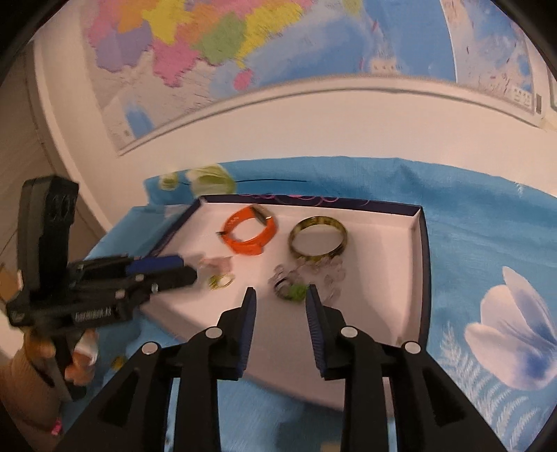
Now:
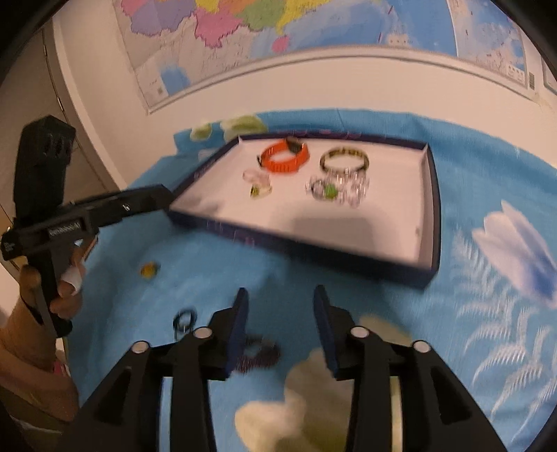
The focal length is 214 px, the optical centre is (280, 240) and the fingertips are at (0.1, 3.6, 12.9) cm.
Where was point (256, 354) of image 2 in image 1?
out of view
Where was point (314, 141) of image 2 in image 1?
[282, 208]
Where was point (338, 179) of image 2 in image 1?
[309, 268]
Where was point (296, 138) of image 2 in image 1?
[261, 205]
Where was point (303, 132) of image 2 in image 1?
[269, 196]
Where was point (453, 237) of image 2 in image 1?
[441, 341]
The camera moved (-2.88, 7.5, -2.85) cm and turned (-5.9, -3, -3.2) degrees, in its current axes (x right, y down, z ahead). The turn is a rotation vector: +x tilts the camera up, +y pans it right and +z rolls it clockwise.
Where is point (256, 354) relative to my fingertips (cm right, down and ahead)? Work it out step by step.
Same point in image 1: out of view, so can't triangulate
Depth ≈ 13.0 cm
Right of the camera ≈ -1.6 cm
Down from the camera ≈ 7.7 cm
From the fingertips = (right, down, depth) − fingertips = (-1.6, 7.7, 13.0) − (0.1, 3.6, 12.9) = (-1.7, 4.1, 0.1) cm
Is that point where the fingertips would close? no
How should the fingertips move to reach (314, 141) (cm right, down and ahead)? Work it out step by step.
Same point in image 1: (282, 208)
Lens distortion: too large to triangulate
Depth ≈ 27.5 cm
Right of the camera ≈ 4.8 cm
Down from the camera ≈ -13.9 cm
From the fingertips = (right, down, depth) − fingertips = (4.8, -13.9, 27.5) − (0.1, 3.6, 12.9) = (4.7, -17.5, 14.6) cm
Is that point where the fingertips would close? no
